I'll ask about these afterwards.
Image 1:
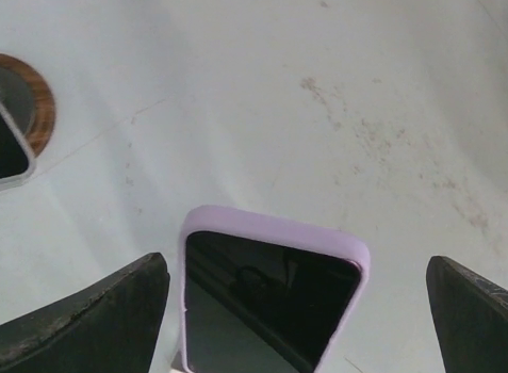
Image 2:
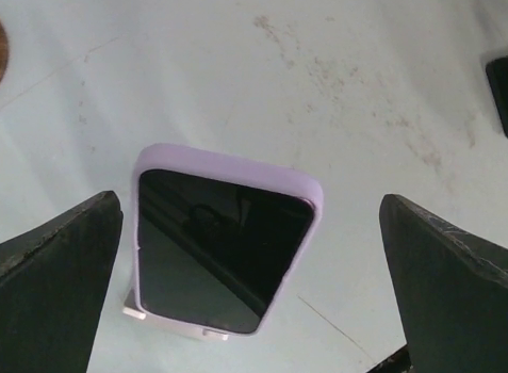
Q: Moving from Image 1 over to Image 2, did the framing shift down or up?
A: Down.
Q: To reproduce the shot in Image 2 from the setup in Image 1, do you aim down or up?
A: Down.
